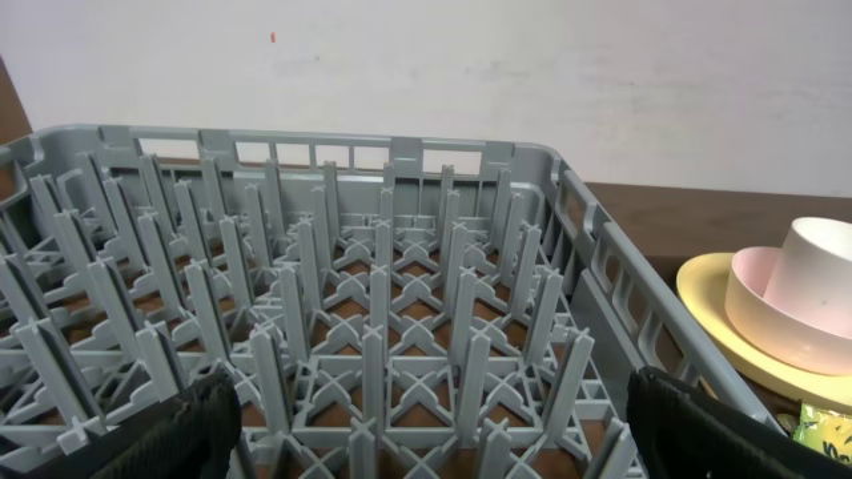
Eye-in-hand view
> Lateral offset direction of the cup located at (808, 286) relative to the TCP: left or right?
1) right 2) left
1)
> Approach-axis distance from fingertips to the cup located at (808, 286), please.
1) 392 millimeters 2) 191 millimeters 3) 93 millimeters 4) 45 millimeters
2)
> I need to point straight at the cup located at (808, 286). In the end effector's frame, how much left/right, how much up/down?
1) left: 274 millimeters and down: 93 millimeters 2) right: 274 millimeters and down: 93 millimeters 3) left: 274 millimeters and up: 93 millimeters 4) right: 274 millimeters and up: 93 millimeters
2)
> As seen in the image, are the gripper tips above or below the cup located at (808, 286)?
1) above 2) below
2)
